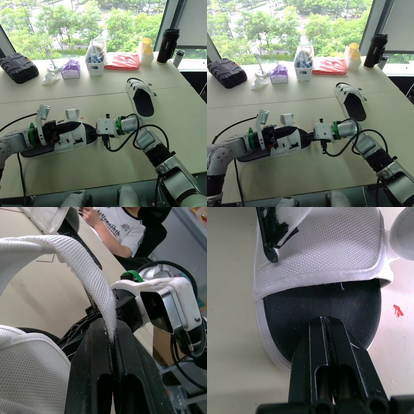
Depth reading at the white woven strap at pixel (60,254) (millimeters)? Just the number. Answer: 63
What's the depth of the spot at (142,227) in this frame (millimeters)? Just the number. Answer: 1057
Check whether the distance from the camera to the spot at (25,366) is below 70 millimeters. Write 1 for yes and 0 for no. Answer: 0
